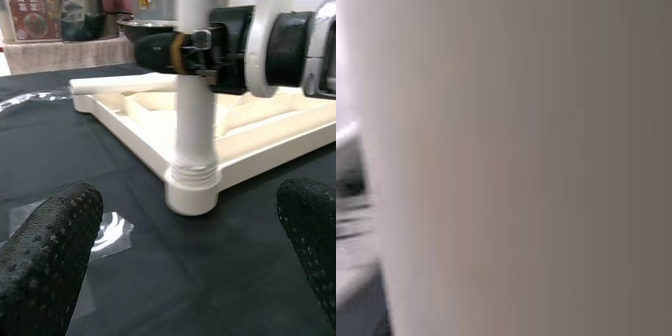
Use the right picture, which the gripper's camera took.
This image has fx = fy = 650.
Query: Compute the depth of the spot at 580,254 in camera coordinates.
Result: 46 millimeters
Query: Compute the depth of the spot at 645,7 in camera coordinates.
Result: 41 millimeters
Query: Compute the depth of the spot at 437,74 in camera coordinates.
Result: 51 millimeters
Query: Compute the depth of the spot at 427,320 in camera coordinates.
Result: 61 millimeters
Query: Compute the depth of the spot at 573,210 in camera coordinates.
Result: 44 millimeters
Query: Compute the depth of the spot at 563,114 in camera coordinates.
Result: 41 millimeters
